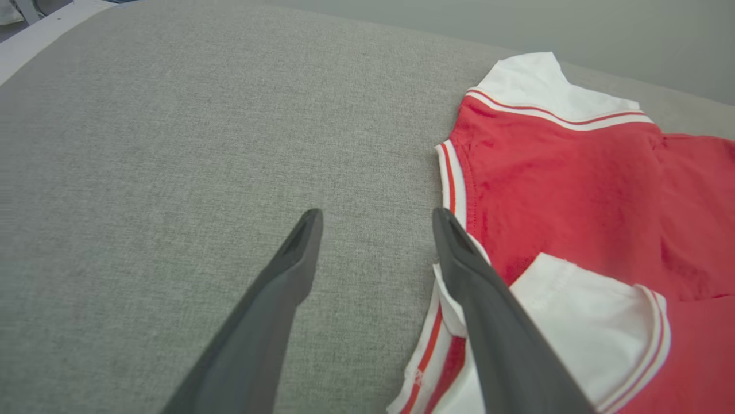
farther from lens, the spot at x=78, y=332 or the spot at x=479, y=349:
The spot at x=78, y=332
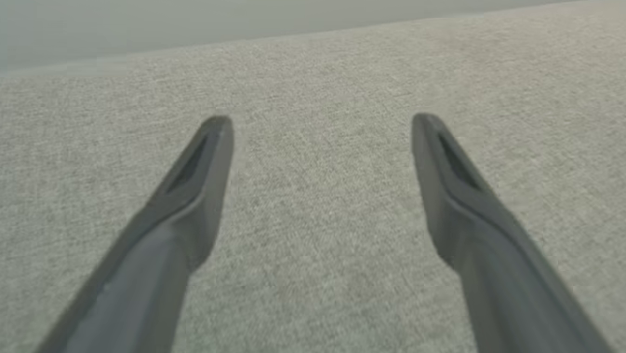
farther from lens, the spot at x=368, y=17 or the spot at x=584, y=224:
The spot at x=368, y=17
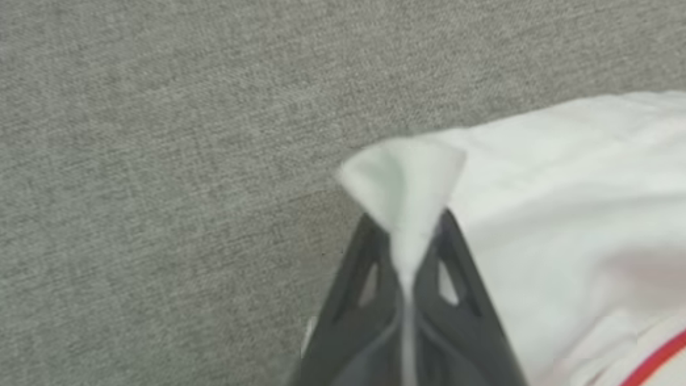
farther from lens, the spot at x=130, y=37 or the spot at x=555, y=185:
The spot at x=130, y=37
